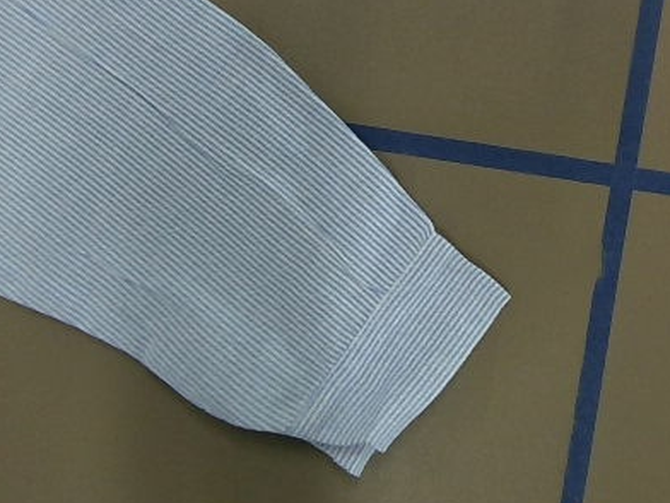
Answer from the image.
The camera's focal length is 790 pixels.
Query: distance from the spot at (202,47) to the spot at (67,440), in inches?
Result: Roughly 7.2 in.
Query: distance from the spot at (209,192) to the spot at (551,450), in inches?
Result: Roughly 7.4 in.
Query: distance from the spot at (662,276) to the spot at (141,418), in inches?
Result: Roughly 9.4 in.
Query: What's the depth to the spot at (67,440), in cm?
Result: 36.5 cm or so.
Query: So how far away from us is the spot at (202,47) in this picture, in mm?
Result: About 345 mm.
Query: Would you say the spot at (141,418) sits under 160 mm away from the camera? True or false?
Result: false
